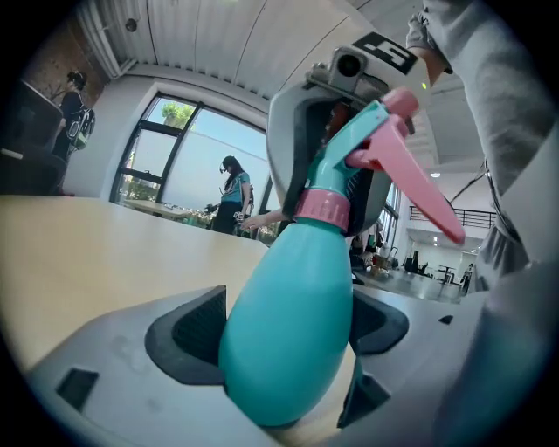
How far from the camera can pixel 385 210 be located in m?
4.652

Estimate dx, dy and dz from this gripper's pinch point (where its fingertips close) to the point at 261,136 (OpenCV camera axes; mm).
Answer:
(-394, -1606, 1993)

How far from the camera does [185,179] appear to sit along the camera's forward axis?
64.50 inches

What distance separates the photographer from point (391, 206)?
485.4 centimetres

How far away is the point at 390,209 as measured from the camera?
15.660 feet

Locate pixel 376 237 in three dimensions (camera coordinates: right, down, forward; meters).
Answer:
(2.410, 0.381, 2.983)

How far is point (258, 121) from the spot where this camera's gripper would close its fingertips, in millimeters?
2488

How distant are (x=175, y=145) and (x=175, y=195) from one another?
74.8cm

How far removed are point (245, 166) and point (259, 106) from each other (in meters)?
0.993

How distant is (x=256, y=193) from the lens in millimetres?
2196

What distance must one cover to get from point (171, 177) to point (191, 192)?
380mm

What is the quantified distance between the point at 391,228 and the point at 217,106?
7.440 meters

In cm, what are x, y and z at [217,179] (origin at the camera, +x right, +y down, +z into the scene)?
(-102.4, -68.0, 186.9)

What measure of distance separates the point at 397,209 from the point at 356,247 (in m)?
4.949

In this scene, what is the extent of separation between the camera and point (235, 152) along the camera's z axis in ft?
6.368

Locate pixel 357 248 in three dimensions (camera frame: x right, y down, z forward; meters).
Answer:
(1.711, 0.582, 2.782)

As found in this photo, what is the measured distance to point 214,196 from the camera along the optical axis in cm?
188.2

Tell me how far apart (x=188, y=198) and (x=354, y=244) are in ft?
10.867

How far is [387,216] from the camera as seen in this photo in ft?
15.722

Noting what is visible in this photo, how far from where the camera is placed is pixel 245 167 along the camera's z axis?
2.058 meters
